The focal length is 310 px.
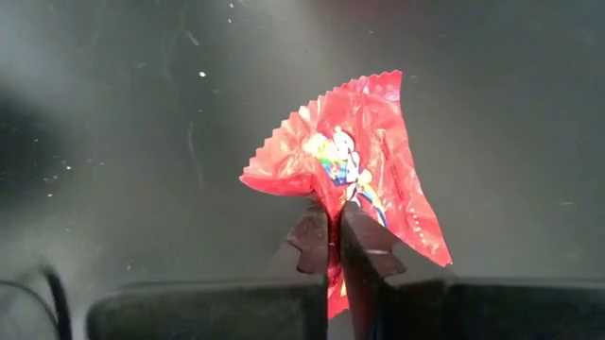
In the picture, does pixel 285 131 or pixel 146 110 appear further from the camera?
pixel 146 110

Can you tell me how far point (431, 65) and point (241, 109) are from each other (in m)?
0.119

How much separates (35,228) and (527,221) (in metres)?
0.305

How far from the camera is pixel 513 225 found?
0.546ft

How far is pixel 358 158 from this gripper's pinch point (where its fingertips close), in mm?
25

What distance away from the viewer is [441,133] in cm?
17.7

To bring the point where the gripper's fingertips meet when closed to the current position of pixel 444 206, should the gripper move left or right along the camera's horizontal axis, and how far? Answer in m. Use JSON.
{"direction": "right", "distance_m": 0.070}

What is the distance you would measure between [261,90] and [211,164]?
0.186 ft

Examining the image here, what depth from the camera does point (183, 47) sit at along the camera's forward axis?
0.204 metres

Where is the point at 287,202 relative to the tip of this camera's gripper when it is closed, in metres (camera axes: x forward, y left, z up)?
(0.075, 0.019, -0.002)

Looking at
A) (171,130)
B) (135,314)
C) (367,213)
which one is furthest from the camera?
(171,130)

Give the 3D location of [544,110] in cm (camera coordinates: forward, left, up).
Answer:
(17.1, -13.7, 3.2)

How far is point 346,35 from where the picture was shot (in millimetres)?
191

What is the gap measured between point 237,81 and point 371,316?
167mm

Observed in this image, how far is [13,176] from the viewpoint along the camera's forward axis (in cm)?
21.1

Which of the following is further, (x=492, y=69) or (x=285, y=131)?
(x=492, y=69)

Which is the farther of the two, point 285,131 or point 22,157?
point 22,157

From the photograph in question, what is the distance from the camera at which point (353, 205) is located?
102 millimetres

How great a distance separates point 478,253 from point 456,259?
0.49 inches

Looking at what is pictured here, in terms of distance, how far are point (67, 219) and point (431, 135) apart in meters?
0.238

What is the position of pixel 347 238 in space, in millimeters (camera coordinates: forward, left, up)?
(83, -12, -19)

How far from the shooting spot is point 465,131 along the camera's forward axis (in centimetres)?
17.5

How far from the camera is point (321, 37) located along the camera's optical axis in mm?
193

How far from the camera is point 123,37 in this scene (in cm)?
21.1

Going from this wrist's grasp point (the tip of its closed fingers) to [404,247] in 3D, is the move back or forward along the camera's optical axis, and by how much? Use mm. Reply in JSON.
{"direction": "back", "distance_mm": 38}

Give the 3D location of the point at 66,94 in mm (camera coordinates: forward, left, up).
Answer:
(212, 165, 51)

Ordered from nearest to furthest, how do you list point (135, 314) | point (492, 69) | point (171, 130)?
point (135, 314) < point (492, 69) < point (171, 130)
